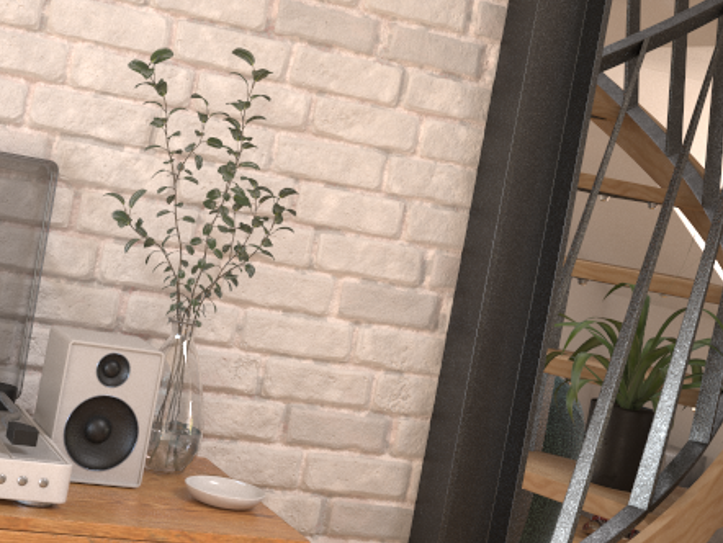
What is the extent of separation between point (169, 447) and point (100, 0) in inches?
26.4

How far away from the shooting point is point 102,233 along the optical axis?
219cm

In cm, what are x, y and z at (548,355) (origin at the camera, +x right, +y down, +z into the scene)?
(43, 19, 341)

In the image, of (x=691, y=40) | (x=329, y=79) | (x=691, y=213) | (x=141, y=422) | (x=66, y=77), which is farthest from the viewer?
(x=691, y=40)

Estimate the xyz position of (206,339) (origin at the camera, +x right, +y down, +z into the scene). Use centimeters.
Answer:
(-24, 11, 229)

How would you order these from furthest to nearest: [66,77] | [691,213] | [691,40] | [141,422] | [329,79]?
[691,40] → [691,213] → [329,79] → [66,77] → [141,422]

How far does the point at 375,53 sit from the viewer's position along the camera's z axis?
7.69 feet

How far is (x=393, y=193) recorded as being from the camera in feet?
7.84

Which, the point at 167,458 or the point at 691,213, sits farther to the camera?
the point at 691,213

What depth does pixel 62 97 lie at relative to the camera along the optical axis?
2.14m

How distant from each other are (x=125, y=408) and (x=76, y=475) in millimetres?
109

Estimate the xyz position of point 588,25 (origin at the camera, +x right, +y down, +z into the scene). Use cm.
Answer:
(38, -41, 244)

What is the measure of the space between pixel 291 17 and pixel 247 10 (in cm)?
7

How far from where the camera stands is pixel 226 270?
229 centimetres

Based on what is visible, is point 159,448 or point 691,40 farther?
point 691,40

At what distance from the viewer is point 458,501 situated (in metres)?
2.47

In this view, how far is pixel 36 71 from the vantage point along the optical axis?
6.95 ft

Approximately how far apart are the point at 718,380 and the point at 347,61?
1.26 m

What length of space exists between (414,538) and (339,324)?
1.27 ft

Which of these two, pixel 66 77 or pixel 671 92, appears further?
pixel 671 92

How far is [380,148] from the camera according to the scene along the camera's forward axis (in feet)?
7.78

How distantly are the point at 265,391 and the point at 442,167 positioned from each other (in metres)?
0.47

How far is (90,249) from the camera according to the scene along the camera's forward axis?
219cm
